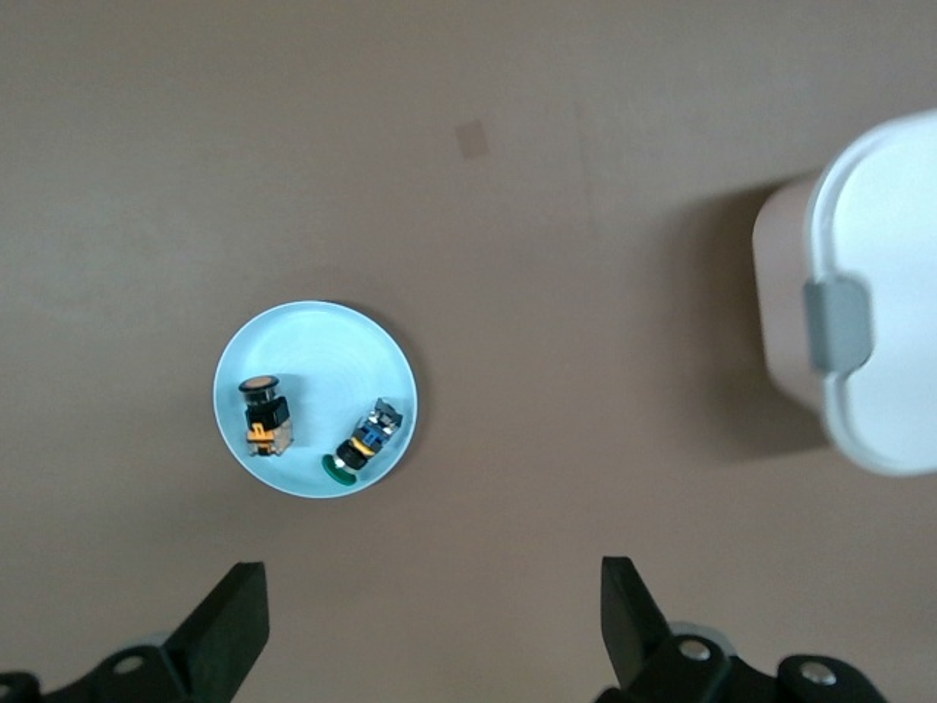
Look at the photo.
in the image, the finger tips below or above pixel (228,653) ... Above
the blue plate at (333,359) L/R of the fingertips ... Left
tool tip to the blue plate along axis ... 14.2 inches
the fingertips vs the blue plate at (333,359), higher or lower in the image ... Lower
